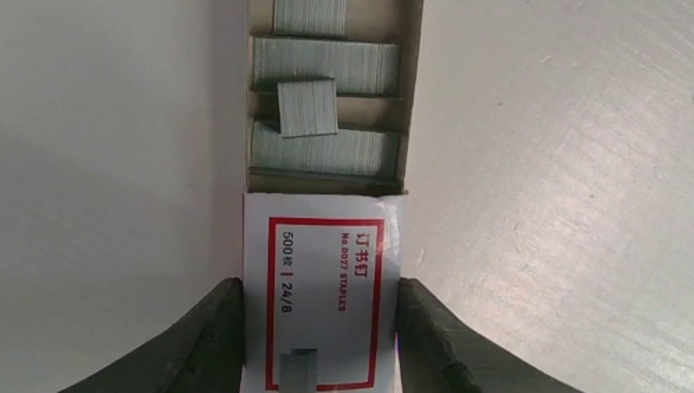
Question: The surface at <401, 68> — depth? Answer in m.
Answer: 0.142 meters

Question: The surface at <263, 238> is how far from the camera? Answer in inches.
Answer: 5.3 inches

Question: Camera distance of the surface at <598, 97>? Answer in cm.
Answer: 15.4 centimeters

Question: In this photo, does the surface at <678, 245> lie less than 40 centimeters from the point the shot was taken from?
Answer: Yep

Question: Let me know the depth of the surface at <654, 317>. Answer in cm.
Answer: 16.6 centimeters

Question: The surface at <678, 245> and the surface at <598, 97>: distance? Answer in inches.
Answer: 1.9 inches

